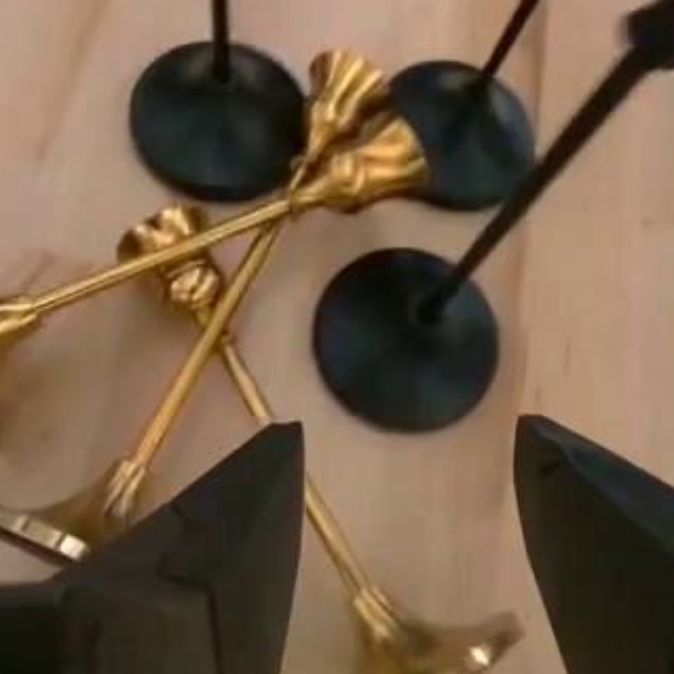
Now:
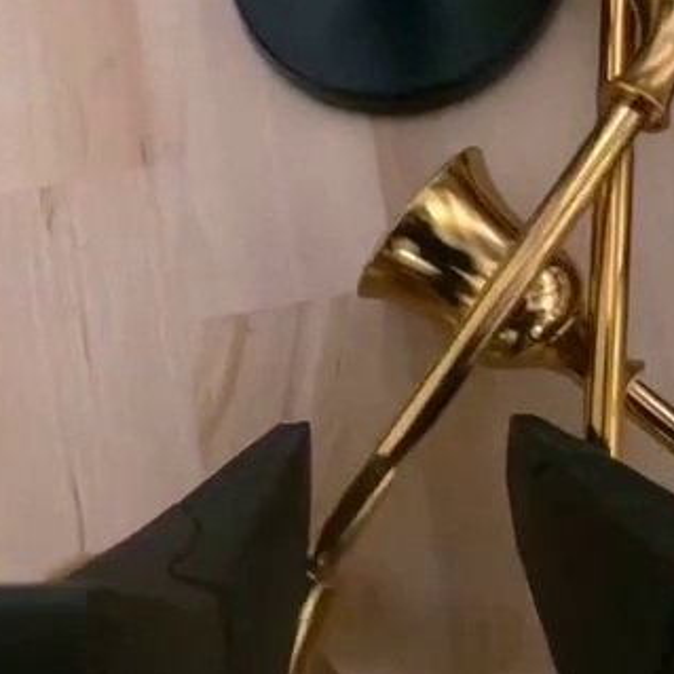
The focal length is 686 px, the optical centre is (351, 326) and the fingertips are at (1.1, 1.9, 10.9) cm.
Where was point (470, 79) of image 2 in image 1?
[228, 192]
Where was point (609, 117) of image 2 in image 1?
[275, 202]
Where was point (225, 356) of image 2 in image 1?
[29, 272]
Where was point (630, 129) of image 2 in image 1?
[282, 211]
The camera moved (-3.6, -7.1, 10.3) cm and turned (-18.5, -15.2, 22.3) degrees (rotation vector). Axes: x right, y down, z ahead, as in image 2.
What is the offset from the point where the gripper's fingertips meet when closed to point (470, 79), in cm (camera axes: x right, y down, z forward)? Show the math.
Match in image 1: (228, 192)
Lens distortion: small
Without the rotation = (228, 192) rotated by (18.5, 15.2, -22.3) degrees = (314, -23)
Disparity in x = 314 − 470 = -156 px
Pixels from centre = 314 − 351 = -37 px
Depth = (focal length × move right − pixels from centre × move ahead) ÷ disparity = (686 × (-3.6) − (-37) × 10.3) ÷ (-156) = (-2469.6 − (-381.1)) ÷ (-156) = -2088.5 ÷ (-156) = 13.4 cm
Right of the camera = (x − centre x) × depth ÷ focal length = (470 − 351) × 13.4 ÷ 686 = 2.3 cm
Down from the camera = (y − centre y) × depth ÷ focal length = (79 − 326) × 13.4 ÷ 686 = -4.8 cm
Offset = (right, down, depth) − fingertips = (2.3, -4.8, 13.4) − (1.1, 1.9, 10.9) = (1.2, -6.7, 2.5) cm
Would the fingertips close on that exact spot? no
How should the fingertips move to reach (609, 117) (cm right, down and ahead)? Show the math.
Match in image 1: (275, 202)
Lens distortion: small
Without the rotation = (275, 202) rotated by (18.5, 15.2, -22.3) degrees = (364, -37)
Disparity in x = 364 − 609 = -245 px
Pixels from centre = 364 − 351 = 13 px
Depth = (focal length × move right − pixels from centre × move ahead) ÷ disparity = (686 × (-3.6) − 13 × 10.3) ÷ (-245) = (-2469.6 − 133.9) ÷ (-245) = -2603.5 ÷ (-245) = 10.6 cm
Right of the camera = (x − centre x) × depth ÷ focal length = (609 − 351) × 10.6 ÷ 686 = 4.0 cm
Down from the camera = (y − centre y) × depth ÷ focal length = (117 − 326) × 10.6 ÷ 686 = -3.2 cm
Offset = (right, down, depth) − fingertips = (4.0, -3.2, 10.6) − (1.1, 1.9, 10.9) = (2.9, -5.1, -0.3) cm
Would the fingertips close on that exact spot? no
